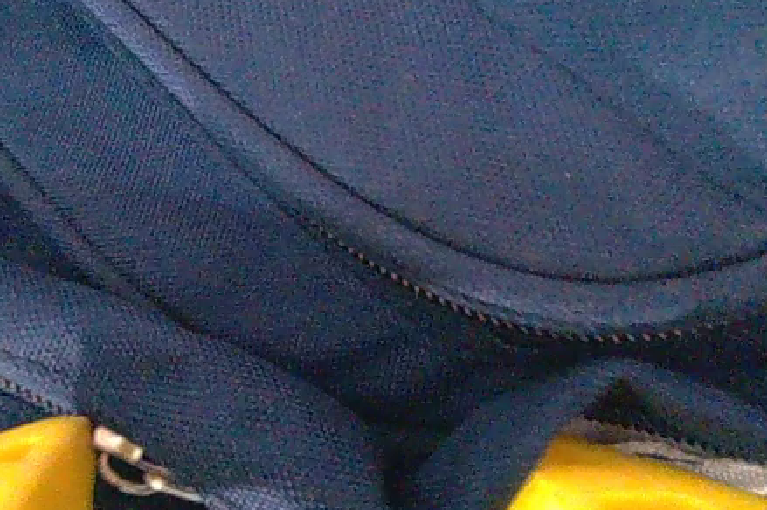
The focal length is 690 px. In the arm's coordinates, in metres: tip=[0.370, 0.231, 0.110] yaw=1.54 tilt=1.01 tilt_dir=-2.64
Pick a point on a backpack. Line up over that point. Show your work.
Backpack: pixel (339, 140)
Where the gripper would land: (289, 451)
Error right in the picture ≈ 0.018 m
Error up in the picture ≈ 0.038 m
Picture right, in the arm's axes = (cos(yaw), sin(yaw)) = (cos(1.54), sin(1.54)) = (0.031, 1.000)
Picture up, in the arm's axes = (-sin(yaw), cos(yaw)) = (-1.000, 0.031)
Move = error right * picture right + error up * picture up = 0.018 * (0.031, 1.000) + 0.038 * (-1.000, 0.031) = (-0.037, 0.019) m
New position = tip + move = (0.370, 0.231) + (-0.037, 0.019) = (0.333, 0.250) m
Length of the move = sqrt((-0.037)^2 + 0.019^2) = 0.042 m
Lined up to begin with (within 0.02 m)? 0.042 >= 0.02, so no
